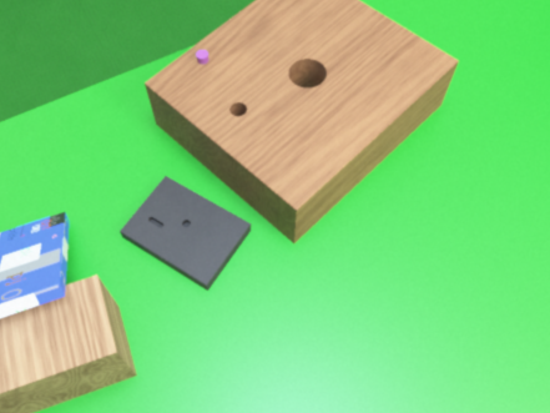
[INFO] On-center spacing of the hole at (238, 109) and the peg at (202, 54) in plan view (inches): 2.5 in
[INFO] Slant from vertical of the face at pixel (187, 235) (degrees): 90 degrees
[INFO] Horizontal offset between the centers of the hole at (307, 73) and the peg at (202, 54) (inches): 3.6 in
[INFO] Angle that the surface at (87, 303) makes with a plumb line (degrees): 90 degrees
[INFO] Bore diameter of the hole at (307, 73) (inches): 1.3 in
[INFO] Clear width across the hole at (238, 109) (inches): 0.6 in
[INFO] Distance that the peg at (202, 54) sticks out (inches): 0.3 in
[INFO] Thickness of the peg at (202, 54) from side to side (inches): 0.4 in
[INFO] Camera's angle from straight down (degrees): 29 degrees
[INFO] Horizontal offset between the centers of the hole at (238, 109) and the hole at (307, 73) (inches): 2.7 in
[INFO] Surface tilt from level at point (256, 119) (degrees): 0 degrees
